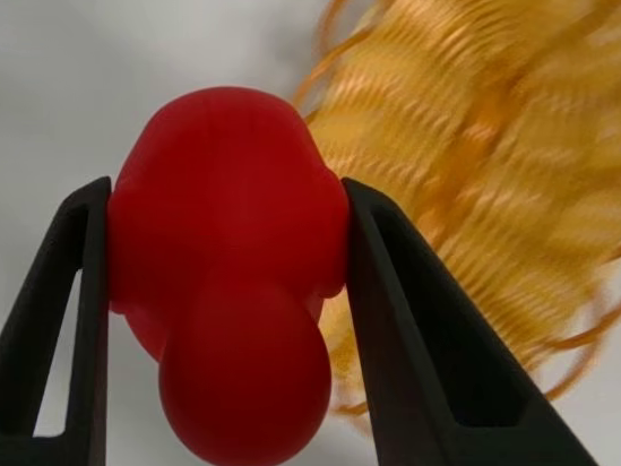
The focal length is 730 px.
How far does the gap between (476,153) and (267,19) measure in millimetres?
103

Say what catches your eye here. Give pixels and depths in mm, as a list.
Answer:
- duck [230,274]: 101 mm
- wicker basket [528,149]: 271 mm

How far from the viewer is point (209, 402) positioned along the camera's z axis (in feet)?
0.32

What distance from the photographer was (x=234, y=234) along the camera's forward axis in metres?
0.10

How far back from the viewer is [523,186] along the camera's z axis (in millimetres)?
271

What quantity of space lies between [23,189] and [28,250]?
3.2 centimetres

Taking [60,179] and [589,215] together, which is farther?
[60,179]

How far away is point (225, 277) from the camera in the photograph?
0.10m

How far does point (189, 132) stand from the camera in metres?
0.10

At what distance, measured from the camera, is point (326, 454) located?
13.14 inches

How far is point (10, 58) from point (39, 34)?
0.069ft

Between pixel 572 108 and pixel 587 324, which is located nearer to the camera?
pixel 572 108

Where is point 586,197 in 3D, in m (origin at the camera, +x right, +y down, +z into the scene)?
(0.089, -0.012, 0.262)

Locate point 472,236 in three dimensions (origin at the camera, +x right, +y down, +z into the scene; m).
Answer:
(0.057, 0.001, 0.279)

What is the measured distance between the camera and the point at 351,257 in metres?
0.11

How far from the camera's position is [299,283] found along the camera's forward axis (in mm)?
106

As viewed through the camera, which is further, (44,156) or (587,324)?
(44,156)
